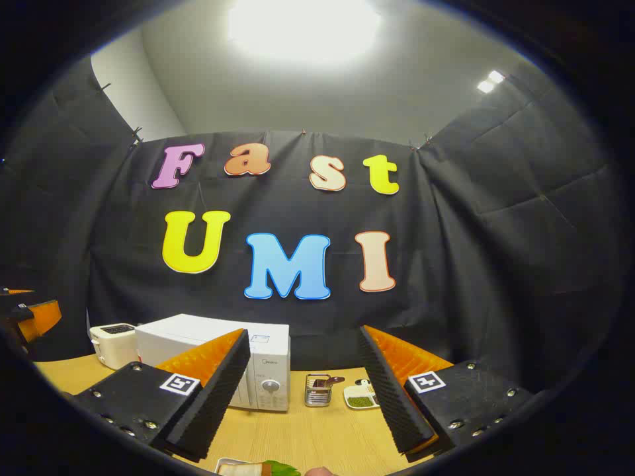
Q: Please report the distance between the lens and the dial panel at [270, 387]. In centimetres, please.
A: 35.8 centimetres
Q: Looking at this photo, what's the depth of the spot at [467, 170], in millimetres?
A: 813 millimetres
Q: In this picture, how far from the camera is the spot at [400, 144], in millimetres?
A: 1229 millimetres
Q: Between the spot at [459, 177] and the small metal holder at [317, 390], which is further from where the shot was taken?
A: The spot at [459, 177]
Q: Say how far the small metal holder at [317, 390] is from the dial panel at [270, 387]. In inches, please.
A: 5.7 inches
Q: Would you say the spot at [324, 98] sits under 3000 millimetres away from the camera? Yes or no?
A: Yes
